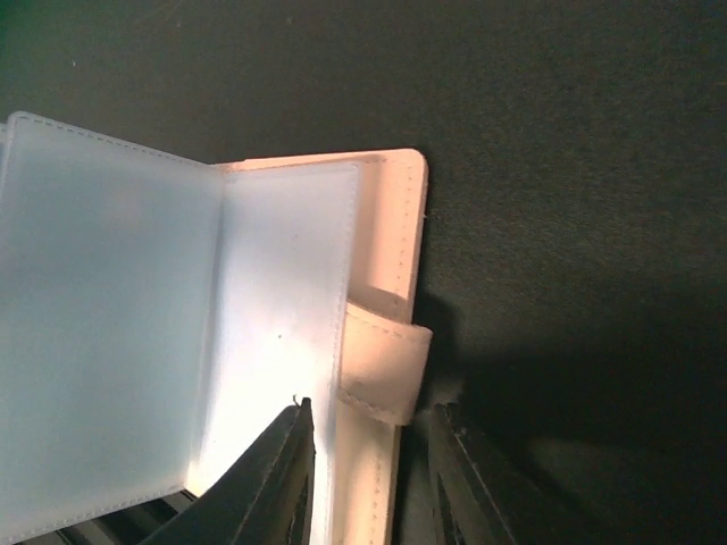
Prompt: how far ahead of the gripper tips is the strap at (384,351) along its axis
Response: 0.9 cm

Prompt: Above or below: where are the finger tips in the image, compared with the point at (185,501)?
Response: above

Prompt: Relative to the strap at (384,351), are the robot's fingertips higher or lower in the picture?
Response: lower

